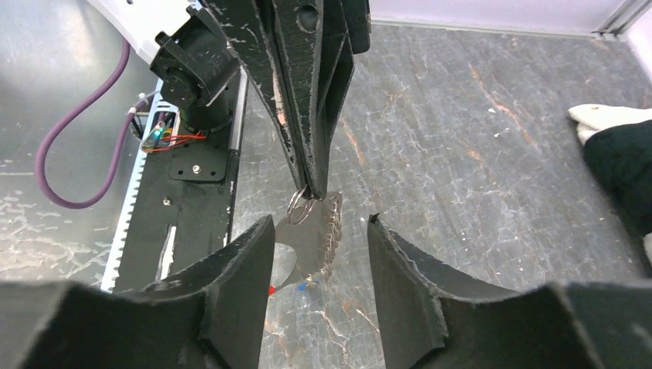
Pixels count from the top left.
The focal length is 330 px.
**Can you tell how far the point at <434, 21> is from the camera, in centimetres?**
About 62.0 cm.

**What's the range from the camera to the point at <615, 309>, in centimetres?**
About 3.2 cm.

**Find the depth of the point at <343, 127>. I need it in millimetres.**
About 479 mm.

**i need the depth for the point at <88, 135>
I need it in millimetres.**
About 434 mm.

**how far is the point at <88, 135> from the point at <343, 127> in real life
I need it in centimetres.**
About 34.1 cm.

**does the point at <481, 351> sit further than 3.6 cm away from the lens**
Yes.

